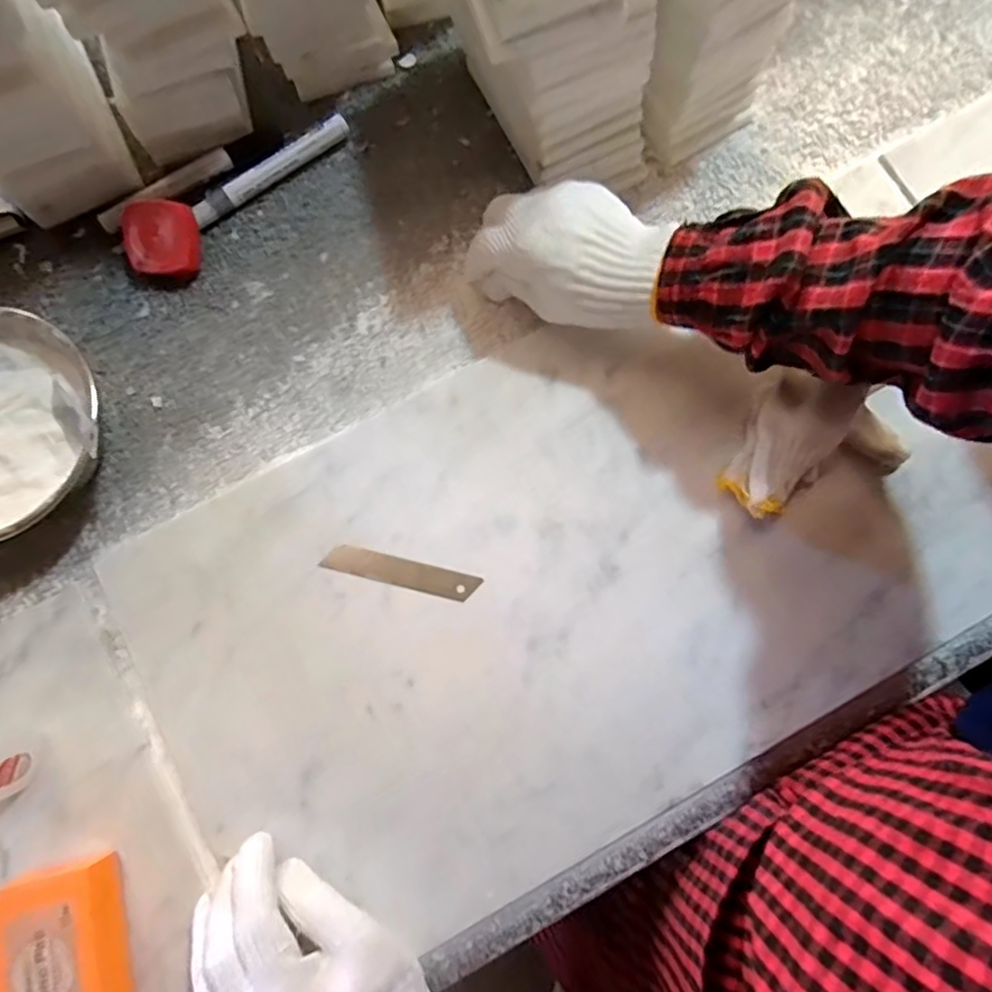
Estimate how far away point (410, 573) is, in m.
0.404
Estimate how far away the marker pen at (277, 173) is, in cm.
46.7
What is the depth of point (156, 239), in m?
0.441
